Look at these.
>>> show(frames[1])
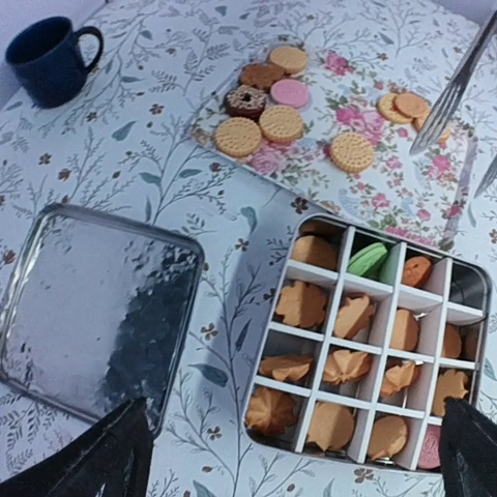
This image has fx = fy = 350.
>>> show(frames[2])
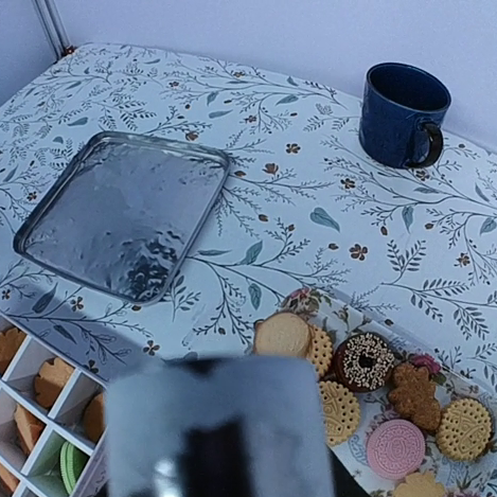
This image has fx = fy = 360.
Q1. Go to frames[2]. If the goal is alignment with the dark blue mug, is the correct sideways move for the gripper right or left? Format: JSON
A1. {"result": "right"}

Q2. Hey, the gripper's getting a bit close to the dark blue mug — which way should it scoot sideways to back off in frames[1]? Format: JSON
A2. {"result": "right"}

